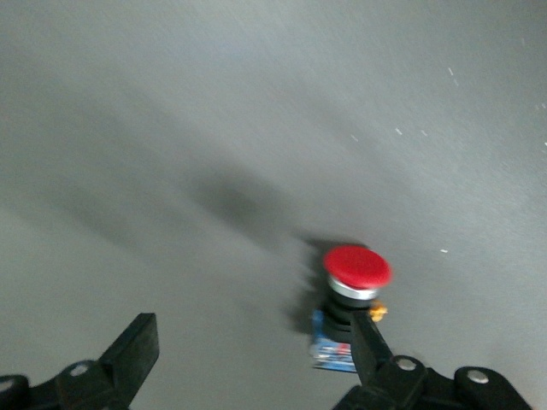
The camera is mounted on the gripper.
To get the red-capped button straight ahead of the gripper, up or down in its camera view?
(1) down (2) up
(2) up
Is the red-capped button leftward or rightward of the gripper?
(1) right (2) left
(1) right
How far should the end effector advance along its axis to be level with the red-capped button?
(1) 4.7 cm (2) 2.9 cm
(2) 2.9 cm
